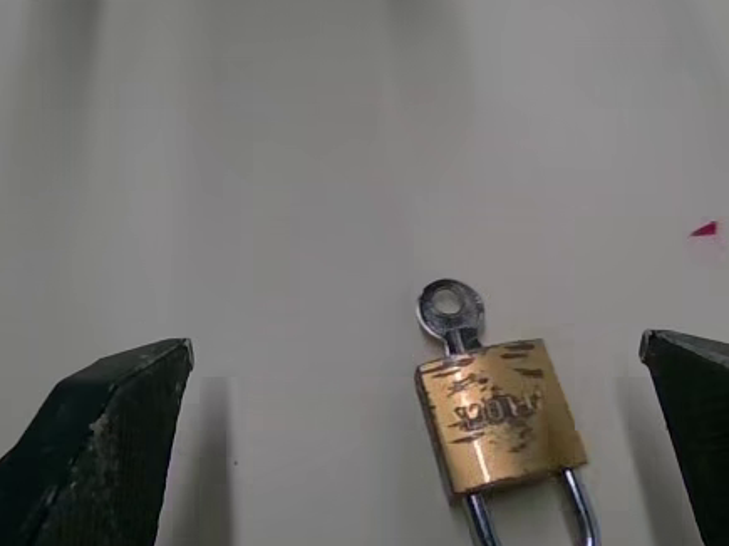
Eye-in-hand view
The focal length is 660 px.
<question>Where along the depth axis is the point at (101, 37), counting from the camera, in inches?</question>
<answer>The depth is 6.8 inches.</answer>
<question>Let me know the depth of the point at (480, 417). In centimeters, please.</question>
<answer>I'd estimate 11.0 centimeters.</answer>
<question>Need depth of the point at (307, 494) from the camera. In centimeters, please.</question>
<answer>Roughly 11.1 centimeters from the viewpoint.</answer>
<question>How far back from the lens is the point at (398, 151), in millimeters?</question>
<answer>It's roughly 149 millimeters from the lens.</answer>
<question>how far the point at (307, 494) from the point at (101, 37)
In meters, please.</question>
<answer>roughly 0.130 meters</answer>
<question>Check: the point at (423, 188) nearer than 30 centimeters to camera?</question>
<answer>yep</answer>
